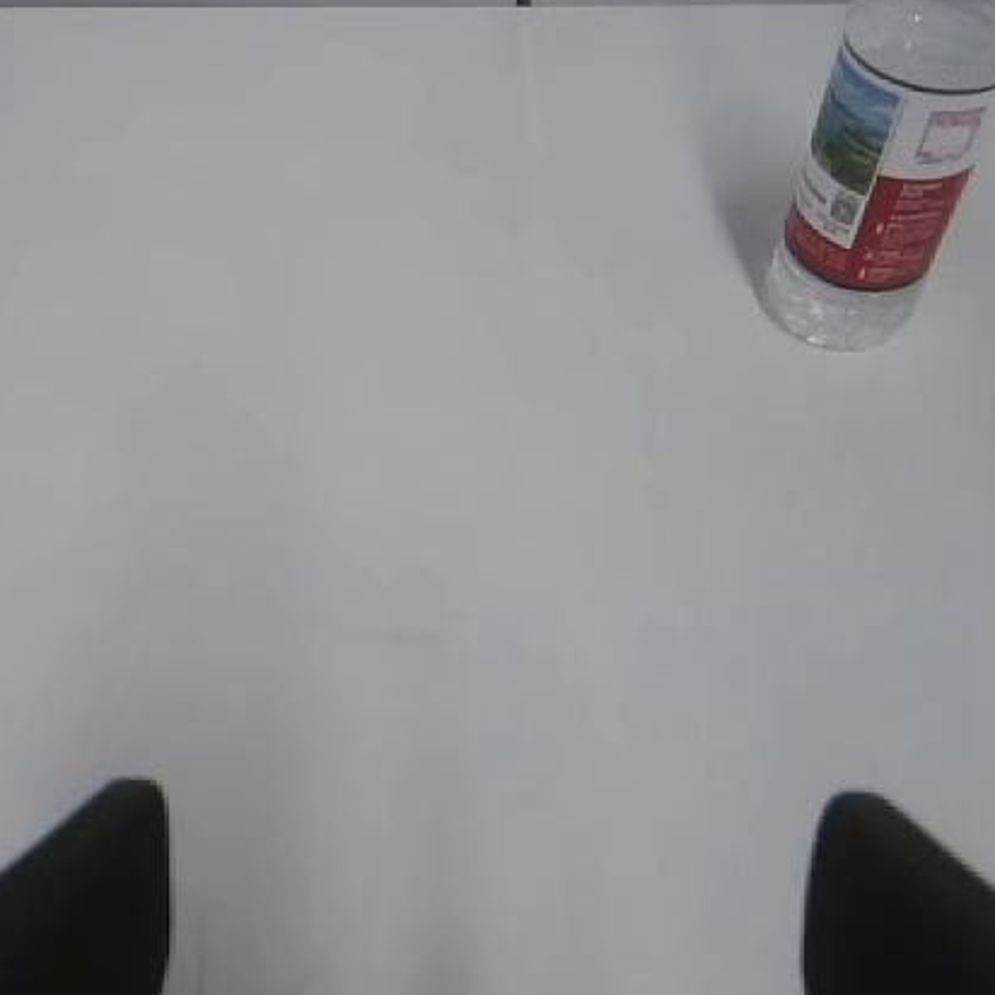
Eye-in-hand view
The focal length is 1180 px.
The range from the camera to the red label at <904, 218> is 44.0 cm.
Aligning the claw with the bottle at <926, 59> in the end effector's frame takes 14.5 cm to the right and 7.5 cm up.
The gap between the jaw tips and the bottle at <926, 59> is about 36.8 cm.
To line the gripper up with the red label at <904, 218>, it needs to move 15.2 cm to the right.
